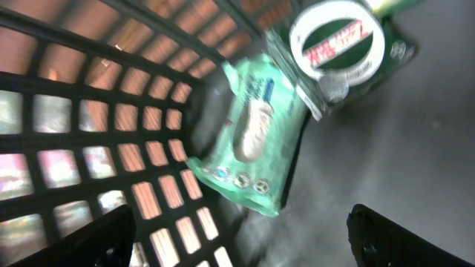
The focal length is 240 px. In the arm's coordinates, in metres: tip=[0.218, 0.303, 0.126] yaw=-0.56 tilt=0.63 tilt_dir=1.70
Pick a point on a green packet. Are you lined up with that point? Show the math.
Green packet: pixel (243, 170)
Spot straight below the gripper: (288, 182)
Error right in the picture ≈ -0.025 m
Error up in the picture ≈ 0.010 m
Picture right, in the arm's axes = (cos(yaw), sin(yaw)) = (cos(-0.56), sin(-0.56)) = (0.847, -0.531)
Picture up, in the arm's axes = (-sin(yaw), cos(yaw)) = (0.531, 0.847)
Move = error right × picture right + error up × picture up = -0.025 × (0.847, -0.531) + 0.010 × (0.531, 0.847) = (-0.016, 0.022) m
Target = tip + move = (0.218, 0.303) + (-0.016, 0.022) = (0.202, 0.325) m
Distance to move = √((-0.016)² + 0.022²) = 0.027 m
Lined up (within 0.02 m)? 0.027 ≥ 0.02, so no
